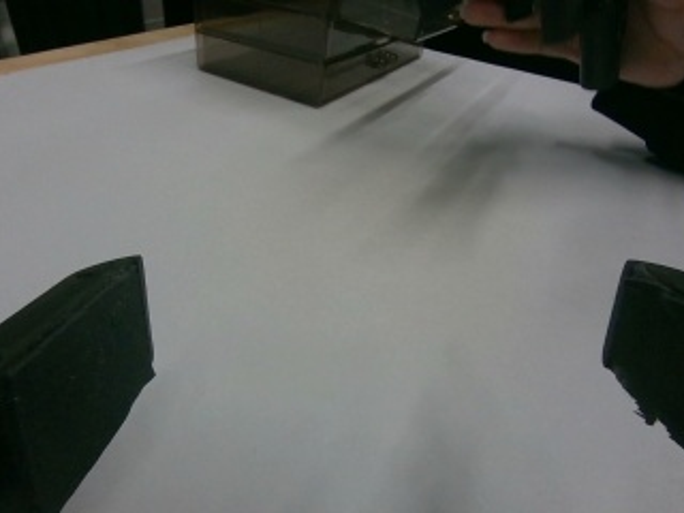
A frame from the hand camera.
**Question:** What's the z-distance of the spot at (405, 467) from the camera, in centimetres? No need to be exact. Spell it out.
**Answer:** fifteen centimetres

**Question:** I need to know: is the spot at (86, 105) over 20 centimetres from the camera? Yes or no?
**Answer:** yes

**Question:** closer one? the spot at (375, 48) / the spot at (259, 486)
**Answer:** the spot at (259, 486)

